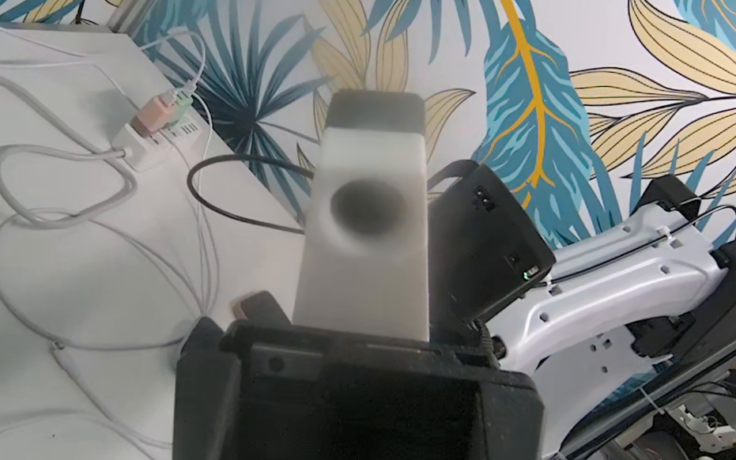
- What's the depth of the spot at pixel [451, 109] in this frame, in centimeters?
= 84.6
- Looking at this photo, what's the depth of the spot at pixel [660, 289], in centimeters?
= 37.5
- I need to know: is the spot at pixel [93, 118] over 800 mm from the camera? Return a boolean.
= false
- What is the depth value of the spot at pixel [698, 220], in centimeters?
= 42.2
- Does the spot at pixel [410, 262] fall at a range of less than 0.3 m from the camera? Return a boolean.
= true
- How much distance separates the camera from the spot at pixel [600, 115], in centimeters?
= 81.7
